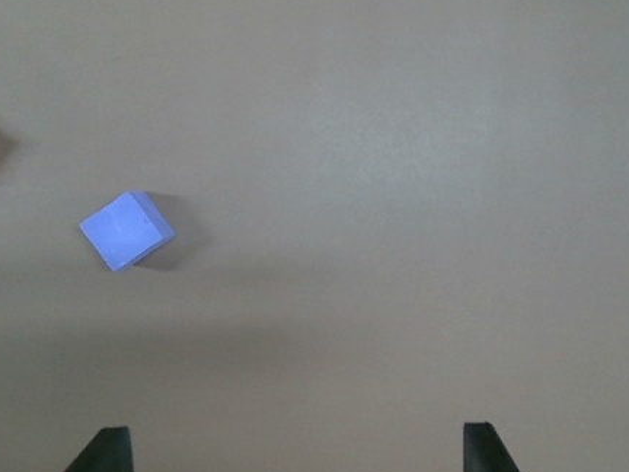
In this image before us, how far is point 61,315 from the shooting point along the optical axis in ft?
2.076

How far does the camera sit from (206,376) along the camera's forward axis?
0.640 meters

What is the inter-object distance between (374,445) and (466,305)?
19.2 cm

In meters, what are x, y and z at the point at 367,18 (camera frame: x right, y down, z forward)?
(0.058, -0.236, 0.603)

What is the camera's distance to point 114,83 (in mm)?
610

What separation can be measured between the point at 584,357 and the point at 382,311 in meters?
0.242

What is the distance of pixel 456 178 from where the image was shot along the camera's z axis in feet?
2.032

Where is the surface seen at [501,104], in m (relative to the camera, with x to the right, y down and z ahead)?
(0.207, -0.146, 0.612)

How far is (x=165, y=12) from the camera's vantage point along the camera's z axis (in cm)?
60.2

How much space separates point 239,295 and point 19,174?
271 millimetres

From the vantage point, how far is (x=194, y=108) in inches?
24.10

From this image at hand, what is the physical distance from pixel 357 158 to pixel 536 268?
0.783 ft

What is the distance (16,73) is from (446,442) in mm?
626

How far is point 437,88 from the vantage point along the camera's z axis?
2.002 ft

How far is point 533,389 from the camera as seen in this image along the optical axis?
2.104 feet

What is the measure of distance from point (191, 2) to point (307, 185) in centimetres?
23.2

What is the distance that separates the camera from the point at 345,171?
0.619m

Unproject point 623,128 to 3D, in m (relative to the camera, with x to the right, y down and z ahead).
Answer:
(0.348, -0.120, 0.614)
